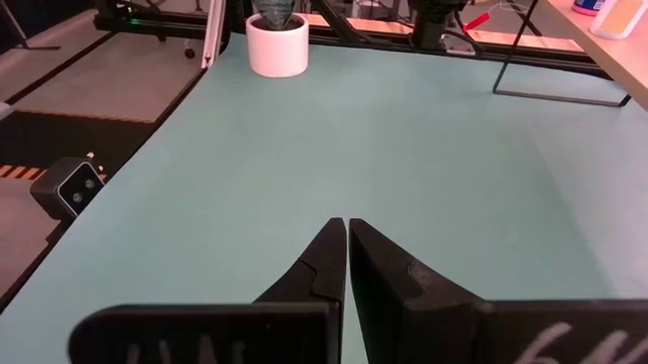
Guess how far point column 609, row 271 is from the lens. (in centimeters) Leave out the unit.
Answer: 30.3
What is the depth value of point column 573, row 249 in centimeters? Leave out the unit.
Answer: 31.9
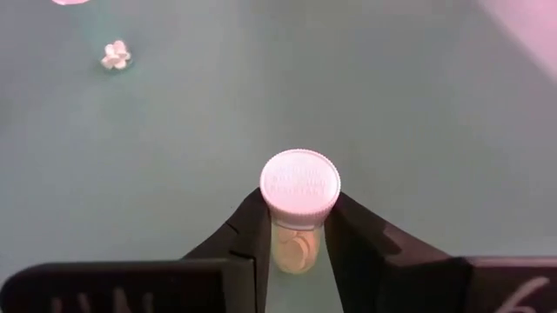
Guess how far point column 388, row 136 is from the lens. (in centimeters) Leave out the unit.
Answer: 18.4
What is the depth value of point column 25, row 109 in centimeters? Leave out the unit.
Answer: 19.3
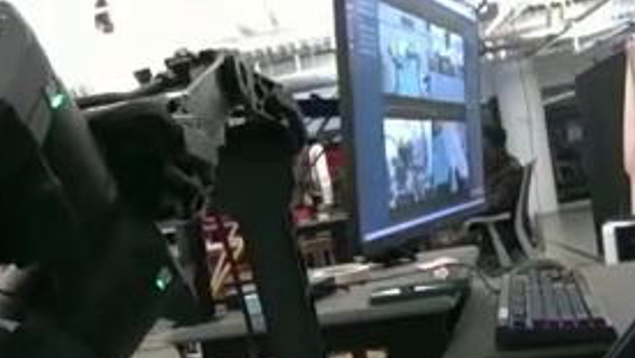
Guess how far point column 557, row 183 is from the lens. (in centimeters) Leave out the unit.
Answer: 504.8
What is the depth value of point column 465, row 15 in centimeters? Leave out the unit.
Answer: 146.7
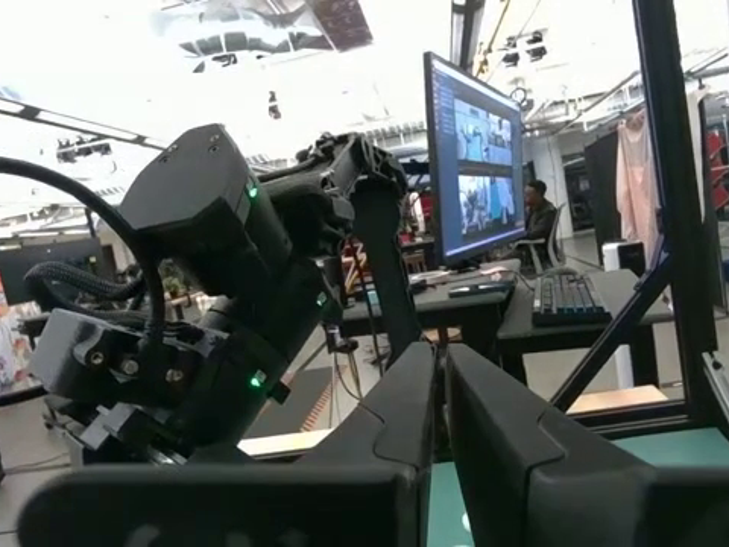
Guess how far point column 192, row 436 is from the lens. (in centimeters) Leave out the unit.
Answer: 24.9
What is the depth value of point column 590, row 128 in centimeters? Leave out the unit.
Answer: 466.7
